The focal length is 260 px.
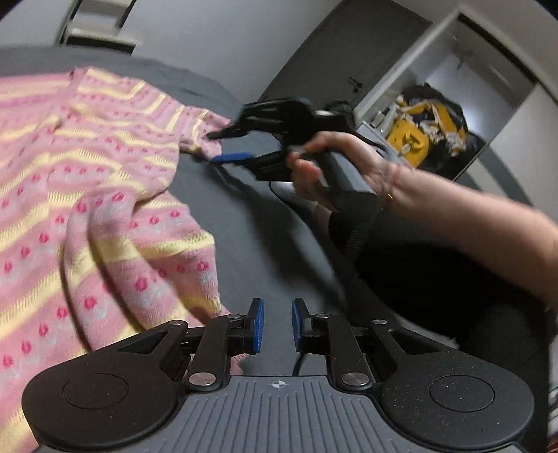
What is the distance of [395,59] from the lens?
5.698ft

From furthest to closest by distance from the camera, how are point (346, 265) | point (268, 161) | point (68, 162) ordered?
1. point (346, 265)
2. point (268, 161)
3. point (68, 162)

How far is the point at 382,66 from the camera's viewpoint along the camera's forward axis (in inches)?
71.47

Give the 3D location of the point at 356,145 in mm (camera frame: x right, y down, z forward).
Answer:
(86, -104, 268)

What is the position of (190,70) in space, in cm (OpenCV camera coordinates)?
(-70.6, -134.1, 167.5)

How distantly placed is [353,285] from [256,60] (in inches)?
93.23

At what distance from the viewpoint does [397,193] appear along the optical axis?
10.92 inches

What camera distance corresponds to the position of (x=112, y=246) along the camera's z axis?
0.485ft

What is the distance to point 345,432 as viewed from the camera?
0.041m

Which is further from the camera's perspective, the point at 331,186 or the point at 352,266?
the point at 352,266

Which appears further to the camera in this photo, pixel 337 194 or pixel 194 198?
pixel 194 198

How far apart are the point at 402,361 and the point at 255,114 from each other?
1.058 ft

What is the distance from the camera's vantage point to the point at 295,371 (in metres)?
0.215

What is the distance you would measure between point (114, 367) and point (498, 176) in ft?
6.196

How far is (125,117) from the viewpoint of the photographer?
28.8cm

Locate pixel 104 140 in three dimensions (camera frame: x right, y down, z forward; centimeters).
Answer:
(-19.4, -11.0, 22.9)

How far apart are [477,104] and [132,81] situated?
7.868 ft

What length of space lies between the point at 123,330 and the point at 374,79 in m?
2.470

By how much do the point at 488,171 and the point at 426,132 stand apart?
0.527 meters

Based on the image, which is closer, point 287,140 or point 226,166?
point 287,140

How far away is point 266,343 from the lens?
0.220m

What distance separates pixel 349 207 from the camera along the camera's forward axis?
0.805 feet

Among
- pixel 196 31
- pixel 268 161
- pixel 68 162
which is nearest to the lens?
pixel 68 162
